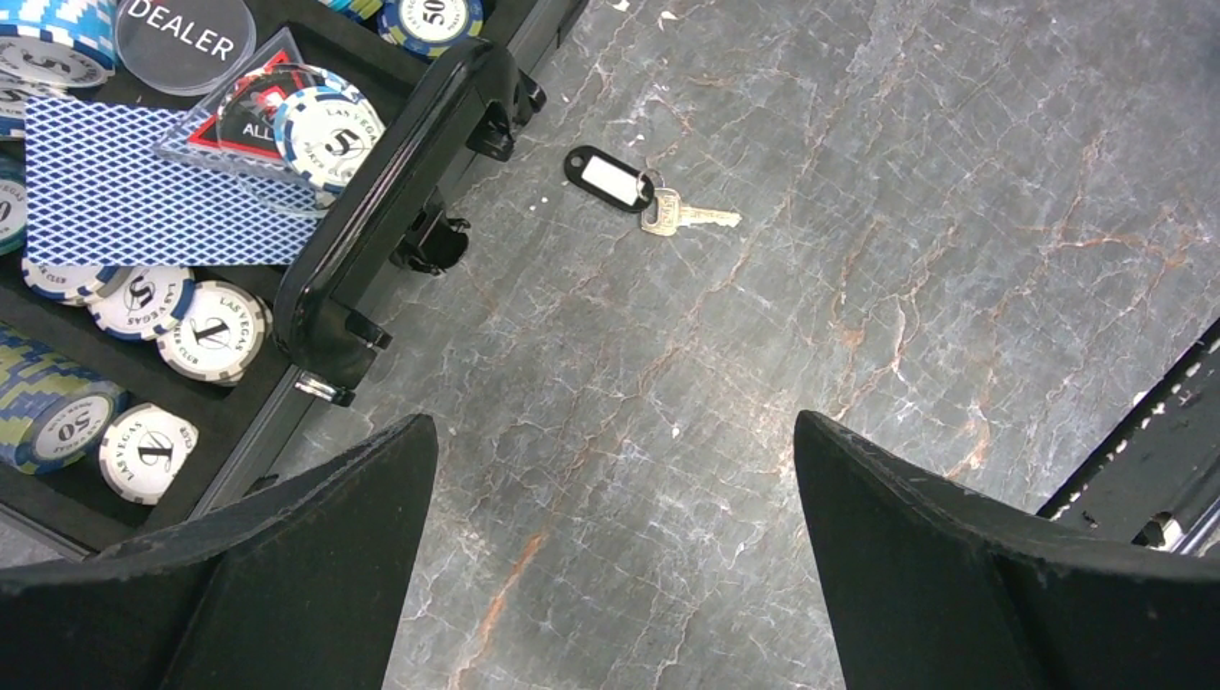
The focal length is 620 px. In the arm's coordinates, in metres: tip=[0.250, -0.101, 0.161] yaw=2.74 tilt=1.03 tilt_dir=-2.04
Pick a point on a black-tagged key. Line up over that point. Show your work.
Black-tagged key: pixel (599, 173)
Going straight down, the gripper lands at: (582, 432)
Gap right in the image ≈ 0.009 m
Gap up in the image ≈ 0.129 m
Image right, in the arm's axes = (cos(yaw), sin(yaw)) = (cos(2.74), sin(2.74)) = (-0.920, 0.391)
Image up, in the arm's axes = (-sin(yaw), cos(yaw)) = (-0.391, -0.920)
Move = gap right × image right + gap up × image up = 0.009 × (-0.920, 0.391) + 0.129 × (-0.391, -0.920) = (-0.059, -0.115) m
Goal = tip + move = (0.250, -0.101) + (-0.059, -0.115) = (0.191, -0.216) m
Length of the move = √((-0.059)² + (-0.115)²) = 0.129 m
Already lined up (within 0.02 m)? 0.129 ≥ 0.02, so no
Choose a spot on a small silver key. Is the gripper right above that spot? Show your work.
Small silver key: pixel (675, 214)
Going straight down, the gripper lands at: (582, 432)
Gap right in the image ≈ 0.048 m
Gap up in the image ≈ 0.109 m
Image right, in the arm's axes = (cos(yaw), sin(yaw)) = (cos(2.74), sin(2.74)) = (-0.920, 0.391)
Image up, in the arm's axes = (-sin(yaw), cos(yaw)) = (-0.391, -0.920)
Move = gap right × image right + gap up × image up = 0.048 × (-0.920, 0.391) + 0.109 × (-0.391, -0.920) = (-0.087, -0.082) m
Goal = tip + move = (0.250, -0.101) + (-0.087, -0.082) = (0.163, -0.183) m
Length of the move = √((-0.087)² + (-0.082)²) = 0.120 m
Lined up (within 0.02 m)? 0.120 ≥ 0.02, so no
